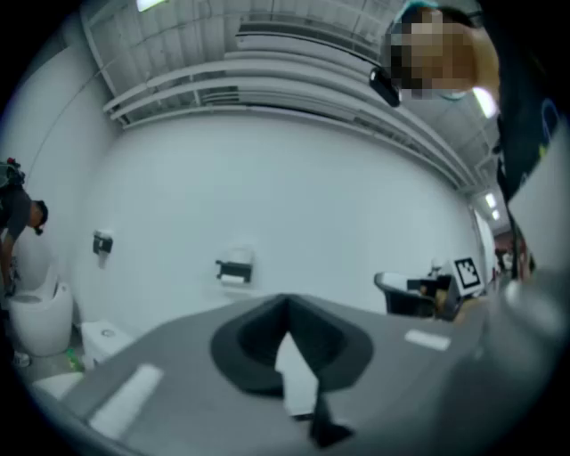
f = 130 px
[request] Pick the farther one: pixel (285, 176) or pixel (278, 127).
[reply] pixel (278, 127)
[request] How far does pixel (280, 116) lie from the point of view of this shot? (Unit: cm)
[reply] about 118.1 centimetres
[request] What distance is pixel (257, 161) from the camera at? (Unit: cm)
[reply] about 92.7 centimetres
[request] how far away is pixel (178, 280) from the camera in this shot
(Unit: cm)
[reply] about 60.1 centimetres
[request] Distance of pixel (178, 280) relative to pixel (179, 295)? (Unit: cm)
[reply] about 8.4 centimetres
